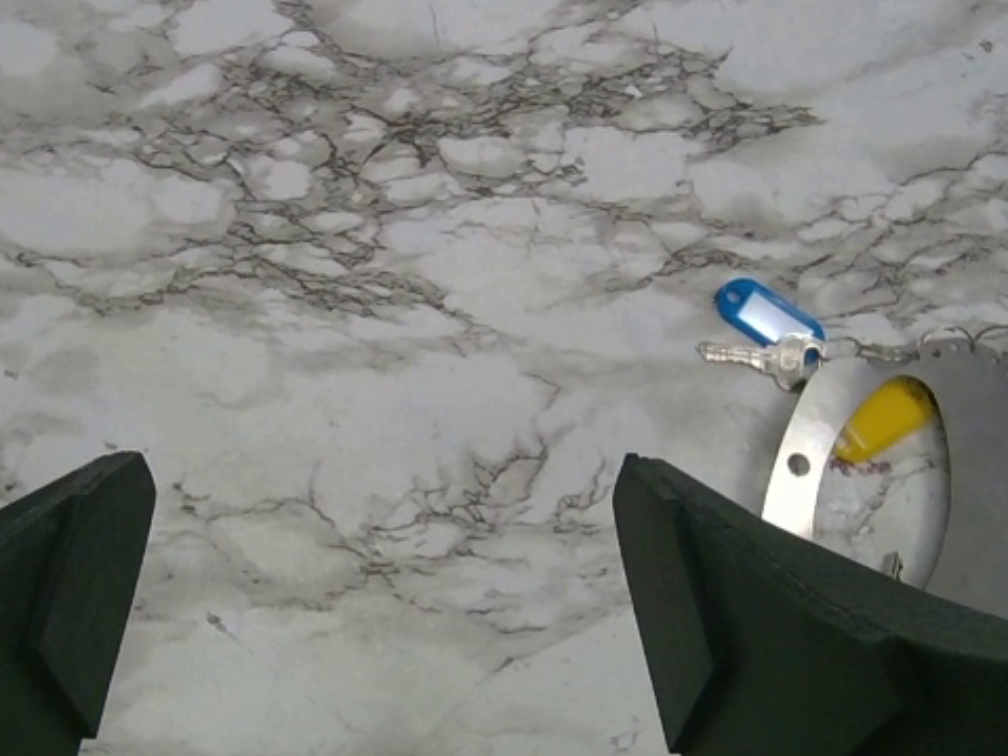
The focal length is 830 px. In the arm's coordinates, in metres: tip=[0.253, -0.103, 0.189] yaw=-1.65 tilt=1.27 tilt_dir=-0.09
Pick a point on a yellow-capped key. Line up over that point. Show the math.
Yellow-capped key: pixel (901, 405)
Where the gripper would land: (387, 603)
Gap right in the image ≈ 0.211 m
Gap up in the image ≈ 0.078 m
Image right, in the arm's axes = (cos(yaw), sin(yaw)) = (cos(-1.65), sin(-1.65)) = (-0.079, -0.997)
Image up, in the arm's axes = (-sin(yaw), cos(yaw)) = (0.997, -0.079)
Move = gap right · image right + gap up · image up = 0.211 · (-0.079, -0.997) + 0.078 · (0.997, -0.079) = (0.061, -0.217) m
Goal = tip + move = (0.253, -0.103) + (0.061, -0.217) = (0.314, -0.320) m
Distance to move = √(0.061² + (-0.217)²) = 0.225 m
Lined up to begin with (within 0.02 m)? 0.225 ≥ 0.02, so no
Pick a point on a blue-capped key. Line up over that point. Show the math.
Blue-capped key: pixel (752, 308)
Where the gripper would land: (387, 603)
Gap right in the image ≈ 0.155 m
Gap up in the image ≈ 0.122 m
Image right, in the arm's axes = (cos(yaw), sin(yaw)) = (cos(-1.65), sin(-1.65)) = (-0.079, -0.997)
Image up, in the arm's axes = (-sin(yaw), cos(yaw)) = (0.997, -0.079)
Move = gap right · image right + gap up · image up = 0.155 · (-0.079, -0.997) + 0.122 · (0.997, -0.079) = (0.109, -0.164) m
Goal = tip + move = (0.253, -0.103) + (0.109, -0.164) = (0.362, -0.267) m
Distance to move = √(0.109² + (-0.164)²) = 0.197 m
Lined up to begin with (within 0.02 m)? 0.197 ≥ 0.02, so no
